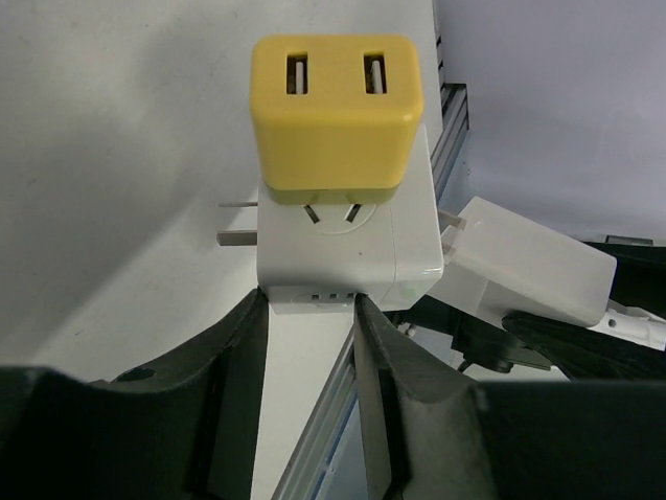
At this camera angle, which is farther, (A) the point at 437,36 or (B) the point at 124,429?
(A) the point at 437,36

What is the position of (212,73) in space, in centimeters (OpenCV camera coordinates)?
(-5.1, -7.5, 17.4)

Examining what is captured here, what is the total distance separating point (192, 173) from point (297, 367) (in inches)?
6.66

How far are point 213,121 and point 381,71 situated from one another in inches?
4.21

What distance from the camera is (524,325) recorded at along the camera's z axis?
156mm

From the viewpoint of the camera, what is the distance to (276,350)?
0.263 meters

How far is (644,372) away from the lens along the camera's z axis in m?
0.134

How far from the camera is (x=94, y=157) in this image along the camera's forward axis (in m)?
0.137

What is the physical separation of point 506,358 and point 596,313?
22.9 cm

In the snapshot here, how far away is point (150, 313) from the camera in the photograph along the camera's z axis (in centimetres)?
17.0

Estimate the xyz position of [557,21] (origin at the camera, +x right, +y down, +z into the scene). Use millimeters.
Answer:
(237, -241, 429)

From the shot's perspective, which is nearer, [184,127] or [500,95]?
[184,127]

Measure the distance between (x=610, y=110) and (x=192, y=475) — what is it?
1.899 ft

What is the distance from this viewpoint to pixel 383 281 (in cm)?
13.0

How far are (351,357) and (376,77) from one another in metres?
0.310

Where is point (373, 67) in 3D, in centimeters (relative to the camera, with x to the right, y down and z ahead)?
(1.0, -4.3, 9.5)

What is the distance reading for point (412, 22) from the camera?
1.152 feet

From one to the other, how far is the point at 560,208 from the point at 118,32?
656 millimetres

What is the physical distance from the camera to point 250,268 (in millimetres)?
222

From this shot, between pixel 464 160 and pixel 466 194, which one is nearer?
pixel 464 160

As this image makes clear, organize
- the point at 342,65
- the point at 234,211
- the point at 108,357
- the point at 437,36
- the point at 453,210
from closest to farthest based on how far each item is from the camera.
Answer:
the point at 342,65
the point at 108,357
the point at 234,211
the point at 437,36
the point at 453,210

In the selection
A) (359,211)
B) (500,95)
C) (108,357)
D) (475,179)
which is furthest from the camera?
(475,179)

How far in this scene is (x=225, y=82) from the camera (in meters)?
0.181
